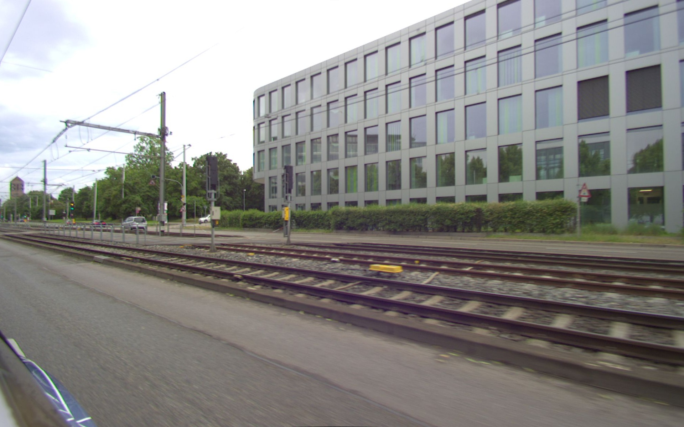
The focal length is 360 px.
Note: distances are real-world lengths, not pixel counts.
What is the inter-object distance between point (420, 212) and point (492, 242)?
5475 mm

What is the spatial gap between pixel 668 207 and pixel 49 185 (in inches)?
3103

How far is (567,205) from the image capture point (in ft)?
62.0

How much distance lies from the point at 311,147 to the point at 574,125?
81.6ft

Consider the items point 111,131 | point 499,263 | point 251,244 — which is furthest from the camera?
point 111,131

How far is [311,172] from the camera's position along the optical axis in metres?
39.9

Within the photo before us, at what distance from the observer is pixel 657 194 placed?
68.5 ft

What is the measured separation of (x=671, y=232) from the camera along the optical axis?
19804 millimetres

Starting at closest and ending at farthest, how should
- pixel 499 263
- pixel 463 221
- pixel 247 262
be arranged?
pixel 499 263 < pixel 247 262 < pixel 463 221

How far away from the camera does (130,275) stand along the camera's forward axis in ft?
30.1

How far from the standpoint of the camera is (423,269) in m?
8.90

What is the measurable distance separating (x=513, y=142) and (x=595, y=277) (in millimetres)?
20401

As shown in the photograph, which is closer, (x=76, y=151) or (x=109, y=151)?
(x=76, y=151)

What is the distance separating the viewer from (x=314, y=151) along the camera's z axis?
40774 mm

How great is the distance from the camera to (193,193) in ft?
251

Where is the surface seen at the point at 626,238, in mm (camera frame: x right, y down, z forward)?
(13440, 1196, 16483)

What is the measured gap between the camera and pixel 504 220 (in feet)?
69.0

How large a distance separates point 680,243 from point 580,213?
182 inches

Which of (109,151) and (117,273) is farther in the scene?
(109,151)

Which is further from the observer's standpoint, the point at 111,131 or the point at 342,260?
the point at 111,131

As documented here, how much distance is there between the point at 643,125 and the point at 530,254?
15.7 metres

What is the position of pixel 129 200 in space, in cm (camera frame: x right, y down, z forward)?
(-3950, -209, 6763)

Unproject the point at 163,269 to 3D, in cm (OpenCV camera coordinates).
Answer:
(-465, 149, 955)
